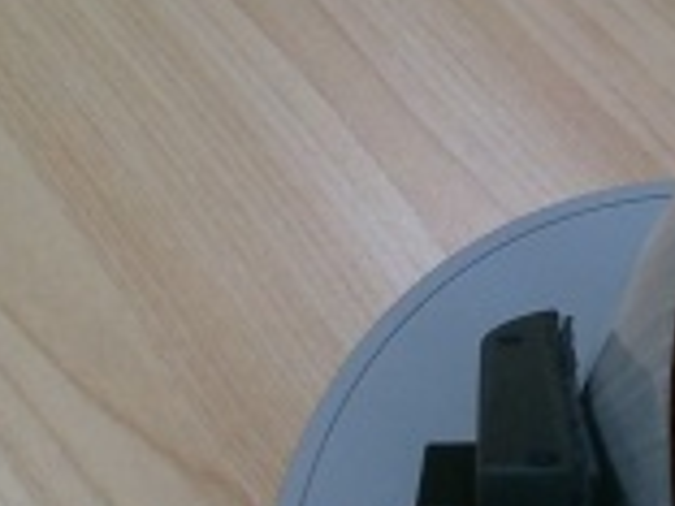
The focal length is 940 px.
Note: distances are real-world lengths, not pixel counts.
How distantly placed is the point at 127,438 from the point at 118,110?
0.070 metres

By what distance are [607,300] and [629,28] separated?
73 millimetres

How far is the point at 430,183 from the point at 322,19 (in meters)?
0.048

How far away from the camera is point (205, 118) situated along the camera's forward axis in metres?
0.198

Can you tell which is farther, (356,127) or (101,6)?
(101,6)

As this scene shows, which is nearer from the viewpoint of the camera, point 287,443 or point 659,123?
point 287,443

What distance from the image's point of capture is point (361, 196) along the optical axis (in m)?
0.186

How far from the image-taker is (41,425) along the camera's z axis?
166mm

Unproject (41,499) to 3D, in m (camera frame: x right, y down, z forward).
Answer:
(-0.046, 0.040, 0.160)

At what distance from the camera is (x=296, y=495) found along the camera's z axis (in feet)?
0.496

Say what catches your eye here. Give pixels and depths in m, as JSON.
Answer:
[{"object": "grey plate", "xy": [443, 369], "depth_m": 0.160}]

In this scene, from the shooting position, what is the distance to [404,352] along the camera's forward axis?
0.163 metres

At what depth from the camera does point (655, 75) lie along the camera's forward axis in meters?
0.198

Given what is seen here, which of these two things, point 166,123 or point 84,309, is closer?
point 84,309

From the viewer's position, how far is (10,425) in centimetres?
16.7

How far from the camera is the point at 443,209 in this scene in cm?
18.3

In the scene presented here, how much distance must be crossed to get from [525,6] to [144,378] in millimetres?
114

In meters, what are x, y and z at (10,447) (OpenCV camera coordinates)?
(-0.052, 0.032, 0.165)
